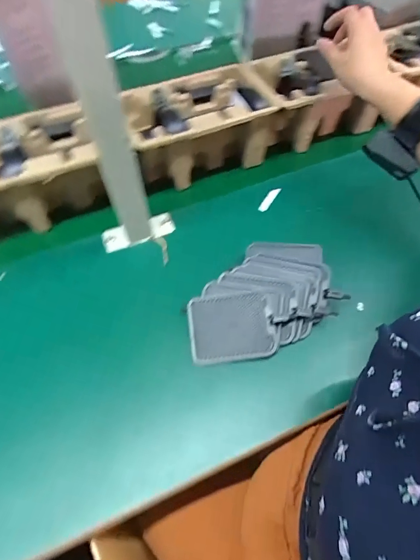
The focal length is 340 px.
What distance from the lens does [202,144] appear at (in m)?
0.547

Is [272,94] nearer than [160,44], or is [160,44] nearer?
[272,94]

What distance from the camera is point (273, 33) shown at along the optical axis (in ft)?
2.448

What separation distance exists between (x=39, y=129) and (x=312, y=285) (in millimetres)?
443

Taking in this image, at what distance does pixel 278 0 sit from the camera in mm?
659

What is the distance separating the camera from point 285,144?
1.965ft

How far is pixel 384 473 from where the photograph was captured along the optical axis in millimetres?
191

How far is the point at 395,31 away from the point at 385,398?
2.232ft

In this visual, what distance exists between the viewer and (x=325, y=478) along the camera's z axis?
8.71 inches

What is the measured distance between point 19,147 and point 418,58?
2.153 ft

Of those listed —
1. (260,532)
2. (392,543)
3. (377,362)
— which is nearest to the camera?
(392,543)

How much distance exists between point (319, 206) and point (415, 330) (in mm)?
336

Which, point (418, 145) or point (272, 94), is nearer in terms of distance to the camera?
point (418, 145)

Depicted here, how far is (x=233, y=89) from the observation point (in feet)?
1.789

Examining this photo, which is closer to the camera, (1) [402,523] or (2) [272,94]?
(1) [402,523]

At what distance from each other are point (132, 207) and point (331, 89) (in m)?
0.352

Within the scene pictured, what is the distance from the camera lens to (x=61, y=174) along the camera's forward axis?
1.447ft

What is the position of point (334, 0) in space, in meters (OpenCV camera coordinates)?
(0.263, -0.589, 0.707)

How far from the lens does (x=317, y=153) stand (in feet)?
1.944

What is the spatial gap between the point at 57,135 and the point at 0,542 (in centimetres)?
71.7

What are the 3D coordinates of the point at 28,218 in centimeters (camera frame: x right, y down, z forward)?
(-26.4, -8.9, 48.8)

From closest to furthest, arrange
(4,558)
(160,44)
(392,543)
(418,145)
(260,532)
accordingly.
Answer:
(392,543) → (260,532) → (418,145) → (4,558) → (160,44)

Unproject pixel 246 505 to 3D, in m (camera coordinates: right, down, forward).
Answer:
(0.044, 0.271, 0.403)
